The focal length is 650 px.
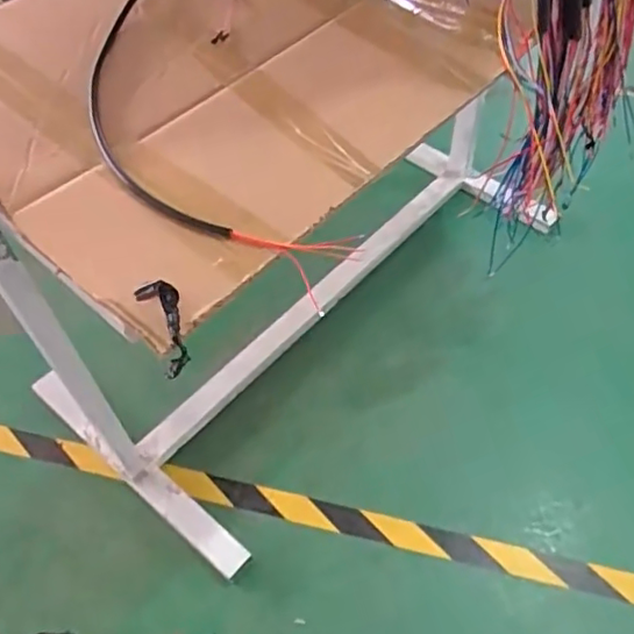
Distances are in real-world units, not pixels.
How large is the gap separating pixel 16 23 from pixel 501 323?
0.87m

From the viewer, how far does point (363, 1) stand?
71.7cm

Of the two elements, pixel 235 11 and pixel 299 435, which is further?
pixel 299 435

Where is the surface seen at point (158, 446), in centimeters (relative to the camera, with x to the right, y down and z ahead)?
(-25.0, 20.4, 104.4)

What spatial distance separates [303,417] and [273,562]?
0.23 m

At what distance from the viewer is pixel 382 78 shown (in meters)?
0.66

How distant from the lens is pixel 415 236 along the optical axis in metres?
1.29

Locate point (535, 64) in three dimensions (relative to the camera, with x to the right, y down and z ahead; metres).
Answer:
(0.239, -0.276, 0.691)

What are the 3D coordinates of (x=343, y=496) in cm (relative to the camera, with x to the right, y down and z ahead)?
(4.3, 28.1, 102.9)

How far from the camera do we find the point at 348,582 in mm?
961

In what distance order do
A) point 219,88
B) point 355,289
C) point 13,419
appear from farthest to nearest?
point 355,289
point 13,419
point 219,88

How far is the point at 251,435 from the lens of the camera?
1085 millimetres

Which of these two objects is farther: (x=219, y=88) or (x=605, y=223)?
(x=605, y=223)

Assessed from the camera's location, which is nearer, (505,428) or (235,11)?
(235,11)

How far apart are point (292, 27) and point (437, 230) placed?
2.168ft

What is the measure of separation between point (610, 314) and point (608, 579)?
43.3cm

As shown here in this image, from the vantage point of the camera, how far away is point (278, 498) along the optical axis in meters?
1.03

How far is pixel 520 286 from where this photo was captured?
116.0 centimetres

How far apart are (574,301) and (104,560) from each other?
0.88m

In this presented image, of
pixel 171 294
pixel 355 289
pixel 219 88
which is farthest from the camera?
pixel 355 289

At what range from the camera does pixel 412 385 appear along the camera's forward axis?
111.8 centimetres

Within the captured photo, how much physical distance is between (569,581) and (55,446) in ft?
2.71

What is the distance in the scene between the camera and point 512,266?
3.836ft
